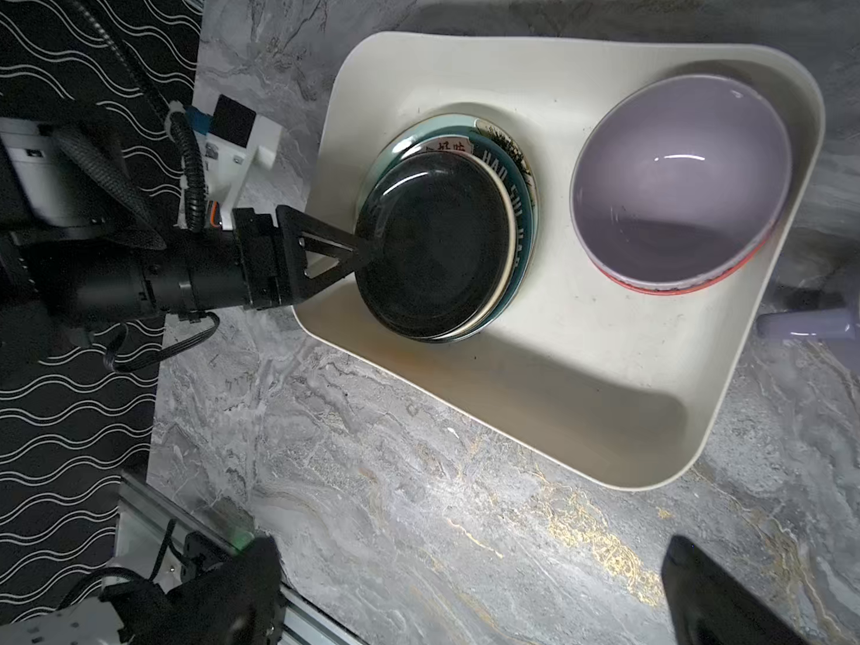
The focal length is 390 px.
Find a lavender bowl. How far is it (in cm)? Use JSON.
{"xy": [681, 184], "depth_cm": 26.6}
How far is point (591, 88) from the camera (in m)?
0.303
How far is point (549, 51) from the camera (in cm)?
28.2
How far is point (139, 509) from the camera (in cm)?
62.5
